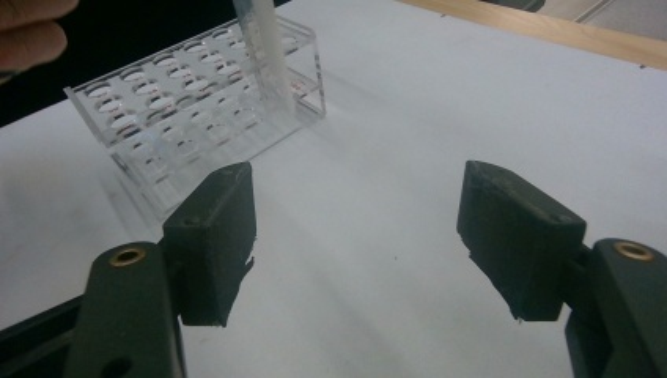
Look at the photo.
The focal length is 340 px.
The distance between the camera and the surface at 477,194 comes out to 0.09 m.
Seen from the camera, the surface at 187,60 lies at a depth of 0.24 m.
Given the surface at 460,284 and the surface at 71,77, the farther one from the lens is the surface at 71,77.
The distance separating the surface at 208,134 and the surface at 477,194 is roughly 0.20 m.
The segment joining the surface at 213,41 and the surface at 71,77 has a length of 0.28 m.
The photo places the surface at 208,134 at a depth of 0.24 m.
